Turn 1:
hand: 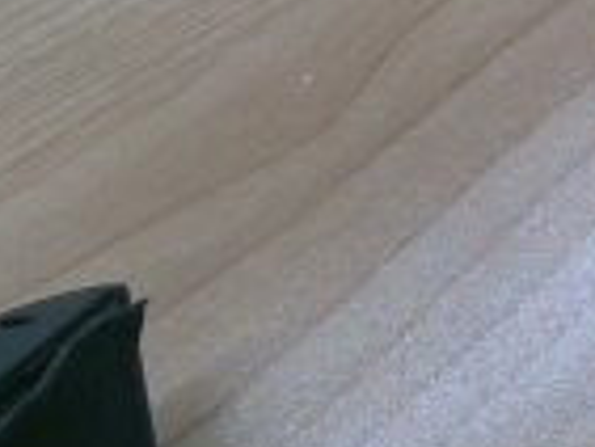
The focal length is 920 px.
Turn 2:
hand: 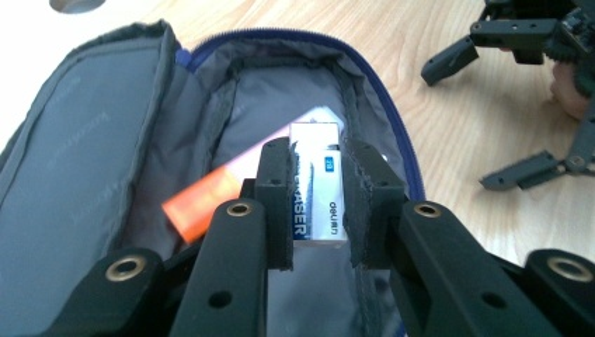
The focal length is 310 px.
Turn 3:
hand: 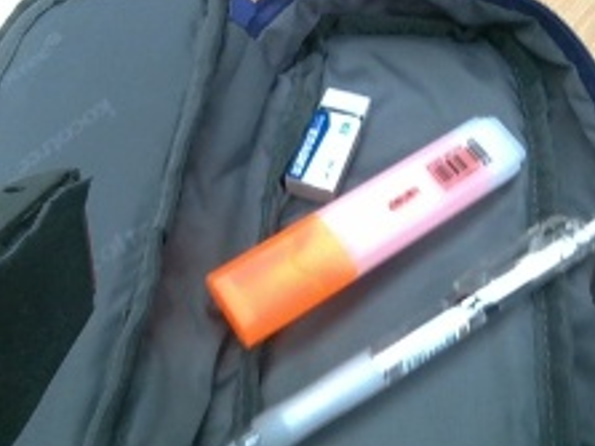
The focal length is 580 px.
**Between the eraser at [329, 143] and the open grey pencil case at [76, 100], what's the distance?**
about 8.9 centimeters

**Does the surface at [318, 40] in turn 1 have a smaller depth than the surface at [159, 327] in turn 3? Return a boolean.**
true

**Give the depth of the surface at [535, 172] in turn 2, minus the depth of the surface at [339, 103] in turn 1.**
5.6 centimeters

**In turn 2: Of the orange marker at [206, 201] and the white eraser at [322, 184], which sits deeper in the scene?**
the orange marker

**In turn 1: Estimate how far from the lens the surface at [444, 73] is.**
about 12.0 centimeters

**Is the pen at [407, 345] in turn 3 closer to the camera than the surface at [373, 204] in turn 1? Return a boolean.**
false

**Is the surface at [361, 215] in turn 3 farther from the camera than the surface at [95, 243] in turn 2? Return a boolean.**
true

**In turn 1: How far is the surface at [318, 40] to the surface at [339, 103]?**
about 1.1 centimeters

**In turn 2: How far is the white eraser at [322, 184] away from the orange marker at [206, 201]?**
about 8.8 centimeters

